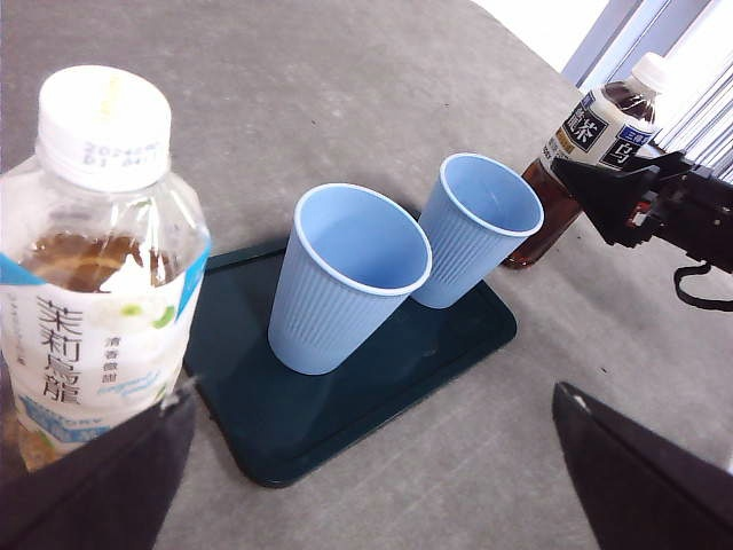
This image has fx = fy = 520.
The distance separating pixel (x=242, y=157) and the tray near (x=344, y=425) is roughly 257mm.
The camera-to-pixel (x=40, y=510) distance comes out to 75mm.
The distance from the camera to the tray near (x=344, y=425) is 332mm.
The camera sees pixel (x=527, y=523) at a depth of 341mm.
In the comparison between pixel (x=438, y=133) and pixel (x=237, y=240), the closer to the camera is pixel (x=237, y=240).
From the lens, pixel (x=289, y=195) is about 453mm away.
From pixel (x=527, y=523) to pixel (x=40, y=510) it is 330mm.
